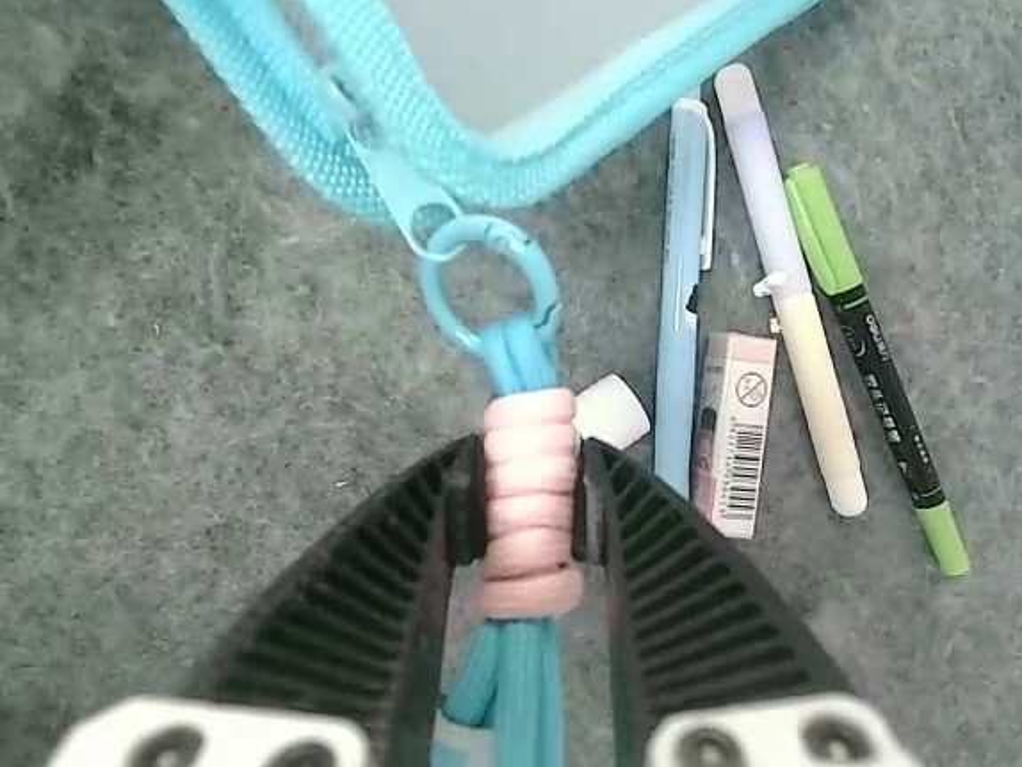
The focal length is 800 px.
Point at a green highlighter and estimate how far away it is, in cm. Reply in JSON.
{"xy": [825, 242], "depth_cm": 24.5}
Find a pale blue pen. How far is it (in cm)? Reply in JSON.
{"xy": [689, 210], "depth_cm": 23.3}
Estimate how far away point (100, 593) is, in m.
0.204
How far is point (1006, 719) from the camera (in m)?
0.273
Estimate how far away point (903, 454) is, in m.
0.255
